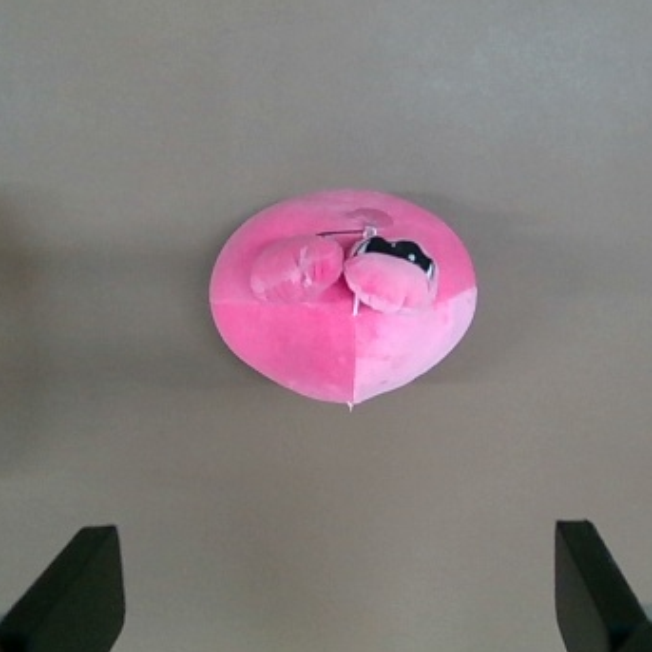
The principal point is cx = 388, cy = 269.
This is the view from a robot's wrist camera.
What are the camera-frame x, y, z coordinates of the toy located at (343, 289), in mm? The axes are x right, y down, z forward.
Answer: [-27, 12, 438]
